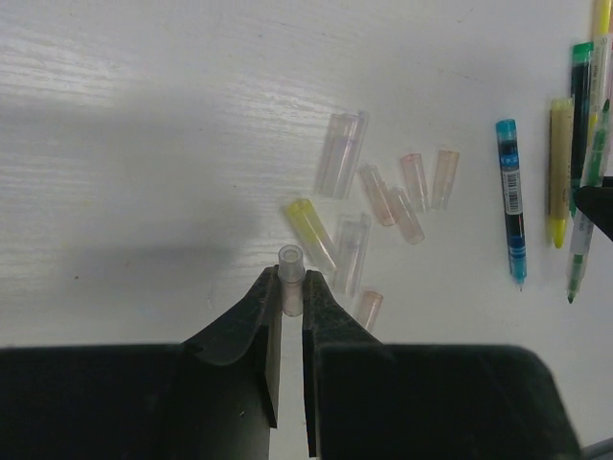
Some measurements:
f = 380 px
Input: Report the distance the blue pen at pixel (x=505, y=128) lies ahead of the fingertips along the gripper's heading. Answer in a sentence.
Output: Moving straight along its axis, the tool tip reaches the level of the blue pen at pixel (x=505, y=128) after 4.0 inches.
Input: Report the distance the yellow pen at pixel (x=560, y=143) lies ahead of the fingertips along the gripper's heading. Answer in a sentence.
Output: Moving straight along its axis, the tool tip reaches the level of the yellow pen at pixel (x=560, y=143) after 4.4 inches.
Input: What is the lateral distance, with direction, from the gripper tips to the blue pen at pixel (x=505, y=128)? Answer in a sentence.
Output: In the left-right direction, the blue pen at pixel (x=505, y=128) is displaced from the claw by 4.7 inches right.
